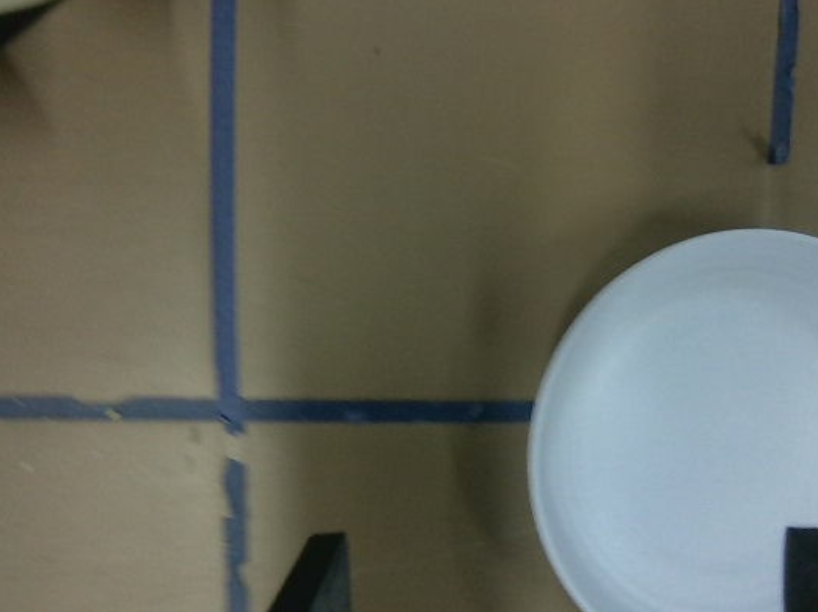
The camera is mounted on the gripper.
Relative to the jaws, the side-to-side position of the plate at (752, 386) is 103mm right.
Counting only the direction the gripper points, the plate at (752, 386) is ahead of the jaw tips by 182mm.
